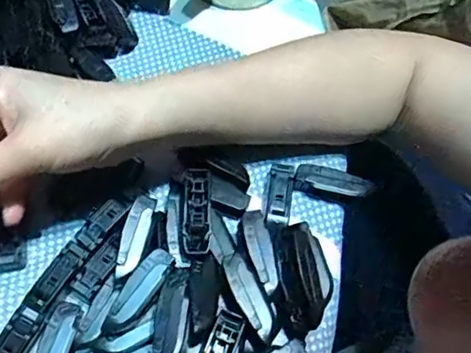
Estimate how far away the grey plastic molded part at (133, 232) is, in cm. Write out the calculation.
Edge pixels: (147, 196), (119, 279)
True size ≈ 5.2 cm
Size in the image = √((147 − 119)² + (279 − 196)²) = 88 px
Focal length ≈ 520 px
Distance from the camera = focal length × true size ÷ size in the image = 520 × 5.2 ÷ 88 = 30.7 cm
